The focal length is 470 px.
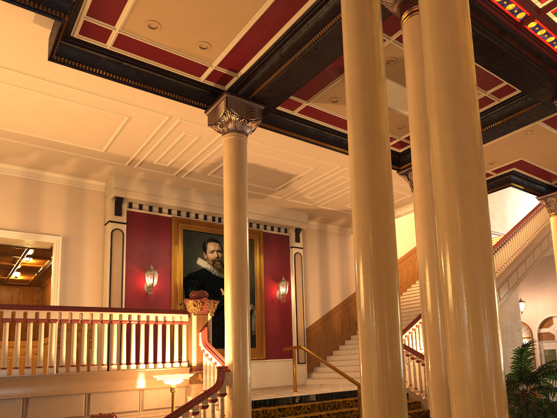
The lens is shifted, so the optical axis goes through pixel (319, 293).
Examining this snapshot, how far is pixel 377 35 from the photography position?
3994 mm

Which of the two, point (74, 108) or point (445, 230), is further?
point (74, 108)

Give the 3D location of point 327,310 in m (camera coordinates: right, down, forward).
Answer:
(0.37, 0.52, 14.21)

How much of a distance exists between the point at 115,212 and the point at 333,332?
6.95m

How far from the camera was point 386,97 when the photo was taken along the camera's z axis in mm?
3987

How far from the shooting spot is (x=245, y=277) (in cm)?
657

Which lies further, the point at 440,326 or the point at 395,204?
the point at 395,204

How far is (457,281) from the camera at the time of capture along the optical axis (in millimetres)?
3020

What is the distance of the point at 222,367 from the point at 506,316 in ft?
31.7

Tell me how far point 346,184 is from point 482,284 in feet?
29.1

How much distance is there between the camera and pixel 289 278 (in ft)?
43.3

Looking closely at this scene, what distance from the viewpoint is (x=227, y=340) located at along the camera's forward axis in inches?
253

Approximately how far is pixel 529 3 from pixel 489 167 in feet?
17.0

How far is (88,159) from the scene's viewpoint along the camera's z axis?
942 centimetres

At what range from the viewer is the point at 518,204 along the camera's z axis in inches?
889

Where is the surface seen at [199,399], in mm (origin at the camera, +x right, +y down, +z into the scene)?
(-1454, 1353, 6013)

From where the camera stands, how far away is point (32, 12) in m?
5.58

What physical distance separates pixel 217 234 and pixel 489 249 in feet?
31.8

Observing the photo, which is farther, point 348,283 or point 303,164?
point 348,283

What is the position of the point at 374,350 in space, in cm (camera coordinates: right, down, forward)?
(45, 43, 358)

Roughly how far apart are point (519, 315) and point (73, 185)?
39.8 feet

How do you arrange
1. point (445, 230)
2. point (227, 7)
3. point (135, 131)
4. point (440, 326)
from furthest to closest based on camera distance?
point (135, 131) > point (227, 7) > point (440, 326) > point (445, 230)

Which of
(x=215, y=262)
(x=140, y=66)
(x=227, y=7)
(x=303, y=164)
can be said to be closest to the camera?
(x=227, y=7)
